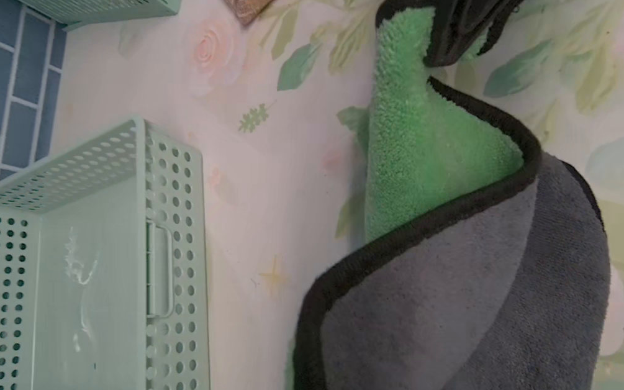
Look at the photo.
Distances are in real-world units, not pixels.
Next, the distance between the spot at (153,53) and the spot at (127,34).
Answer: 6.5 cm
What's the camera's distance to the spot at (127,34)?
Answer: 51.9 cm
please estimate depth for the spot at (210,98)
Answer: 42.5 cm
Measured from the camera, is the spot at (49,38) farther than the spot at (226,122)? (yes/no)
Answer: Yes
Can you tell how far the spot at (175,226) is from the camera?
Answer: 36.5 cm
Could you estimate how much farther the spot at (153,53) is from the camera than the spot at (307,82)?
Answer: 12.2 cm
